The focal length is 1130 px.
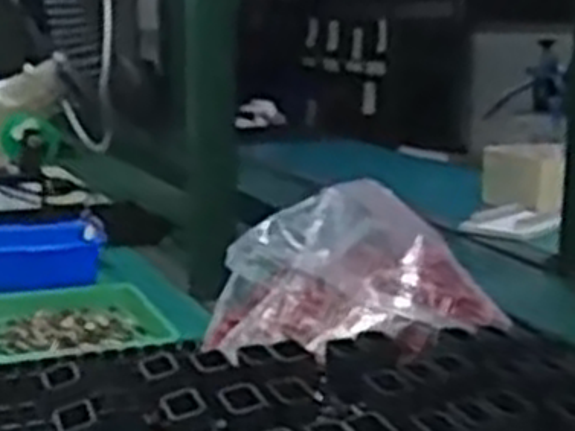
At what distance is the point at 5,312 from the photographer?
3.415ft

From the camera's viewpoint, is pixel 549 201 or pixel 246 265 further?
pixel 549 201

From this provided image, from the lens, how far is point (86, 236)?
3.731ft

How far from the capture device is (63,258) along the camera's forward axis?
3.642 ft

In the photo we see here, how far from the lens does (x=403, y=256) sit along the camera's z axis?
0.85 m

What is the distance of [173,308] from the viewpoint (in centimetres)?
108.1

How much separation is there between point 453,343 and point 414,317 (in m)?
0.18

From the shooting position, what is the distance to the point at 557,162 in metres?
1.51

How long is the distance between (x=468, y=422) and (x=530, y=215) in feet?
3.58

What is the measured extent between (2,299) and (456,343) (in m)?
0.57

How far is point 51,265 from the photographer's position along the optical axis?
3.600 ft

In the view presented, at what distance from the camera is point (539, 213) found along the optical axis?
5.068 feet

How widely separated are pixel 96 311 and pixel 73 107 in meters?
0.75

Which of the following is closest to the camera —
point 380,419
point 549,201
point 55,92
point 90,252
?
point 380,419

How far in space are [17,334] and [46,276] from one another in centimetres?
11.1

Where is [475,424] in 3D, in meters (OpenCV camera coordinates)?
(0.083, 0.092, 0.494)

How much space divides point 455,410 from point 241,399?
3.93 inches

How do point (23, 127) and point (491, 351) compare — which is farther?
point (23, 127)

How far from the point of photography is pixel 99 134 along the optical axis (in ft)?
5.56

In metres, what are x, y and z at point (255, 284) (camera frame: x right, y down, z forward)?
(-0.025, 0.055, 0.901)

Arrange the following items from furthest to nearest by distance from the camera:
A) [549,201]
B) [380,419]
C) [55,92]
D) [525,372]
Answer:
[55,92] > [549,201] > [525,372] > [380,419]

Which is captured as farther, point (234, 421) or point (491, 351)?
point (491, 351)

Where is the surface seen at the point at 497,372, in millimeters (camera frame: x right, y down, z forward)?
(107, 80, 571)
